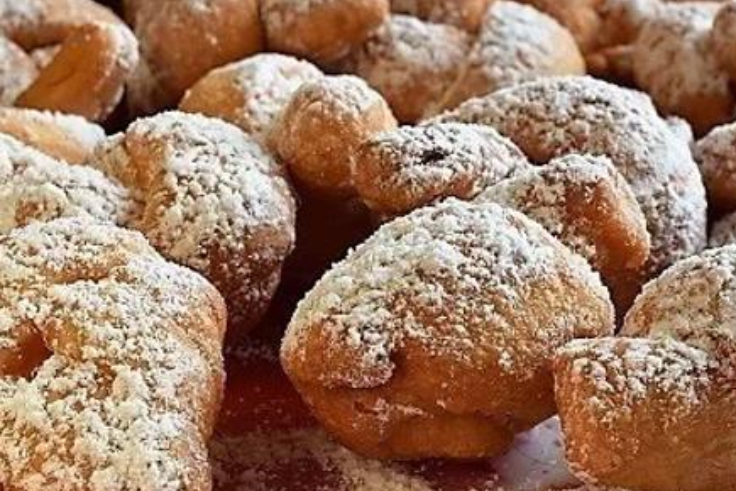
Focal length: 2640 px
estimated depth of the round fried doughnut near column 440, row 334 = 41.5 centimetres
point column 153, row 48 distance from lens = 53.0 centimetres
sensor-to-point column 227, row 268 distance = 45.0 centimetres
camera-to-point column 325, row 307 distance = 42.2 centimetres
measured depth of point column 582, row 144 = 46.7 centimetres
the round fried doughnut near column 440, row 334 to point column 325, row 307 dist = 2.0 centimetres
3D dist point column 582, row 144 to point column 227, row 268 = 6.7 centimetres
